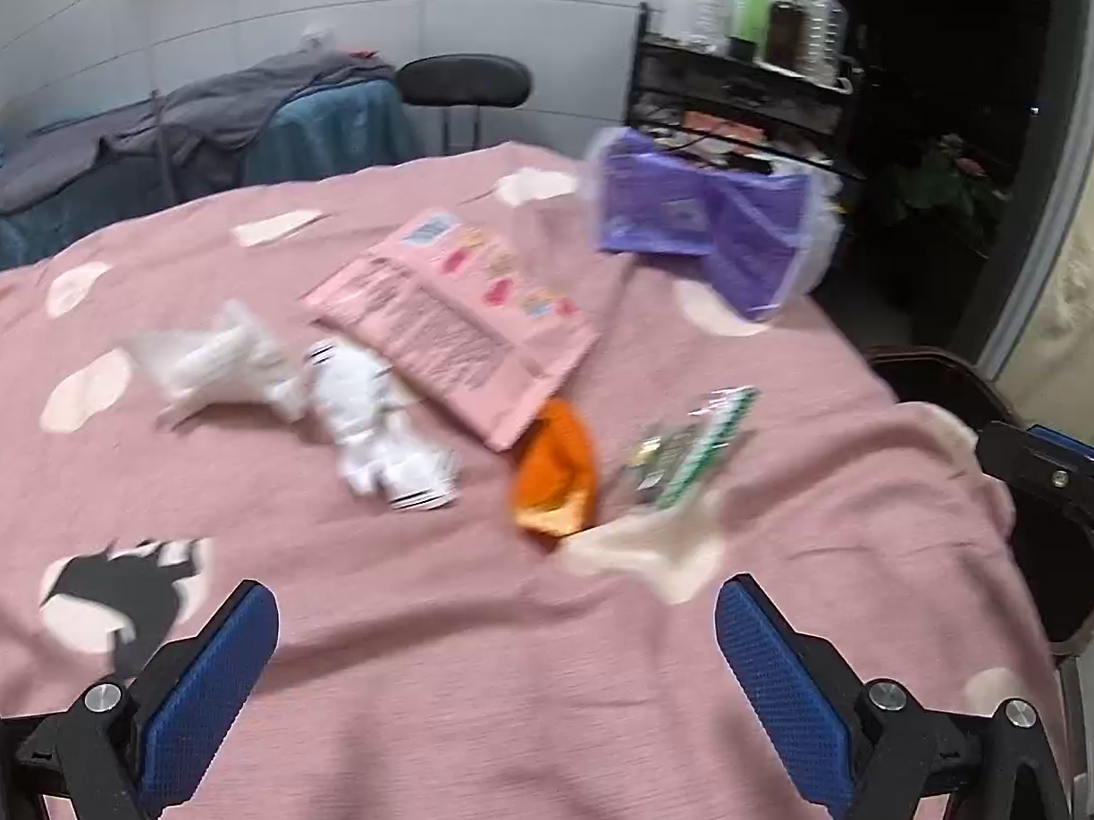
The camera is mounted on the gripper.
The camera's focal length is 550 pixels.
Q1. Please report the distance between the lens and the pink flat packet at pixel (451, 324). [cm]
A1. 27.9 cm

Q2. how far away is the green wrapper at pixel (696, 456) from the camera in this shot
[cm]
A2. 20.1 cm

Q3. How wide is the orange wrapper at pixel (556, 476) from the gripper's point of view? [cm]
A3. 3.7 cm

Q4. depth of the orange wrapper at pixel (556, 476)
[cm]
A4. 24.4 cm

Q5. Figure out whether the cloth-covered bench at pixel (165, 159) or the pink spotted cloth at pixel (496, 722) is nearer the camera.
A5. the pink spotted cloth

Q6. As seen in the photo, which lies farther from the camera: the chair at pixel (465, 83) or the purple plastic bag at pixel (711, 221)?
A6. the chair

